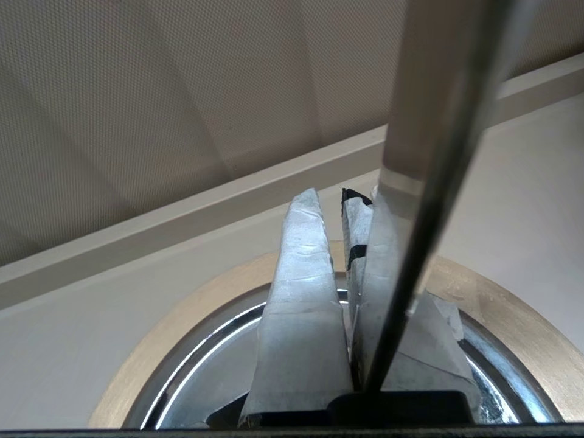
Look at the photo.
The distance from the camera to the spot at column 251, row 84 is 25.5cm.
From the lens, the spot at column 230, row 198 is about 28.0cm away.
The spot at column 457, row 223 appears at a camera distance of 27.0cm.
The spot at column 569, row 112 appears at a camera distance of 30.4cm.
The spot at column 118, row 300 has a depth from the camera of 27.8cm.
